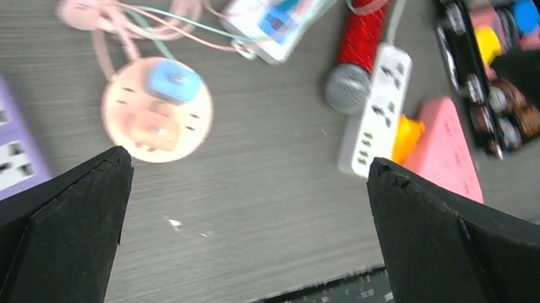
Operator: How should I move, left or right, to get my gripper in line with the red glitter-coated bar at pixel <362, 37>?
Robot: Right.
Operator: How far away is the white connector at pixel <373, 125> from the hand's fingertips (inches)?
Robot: 13.4 in.
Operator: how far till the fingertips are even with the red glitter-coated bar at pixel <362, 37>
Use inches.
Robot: 10.9 in.
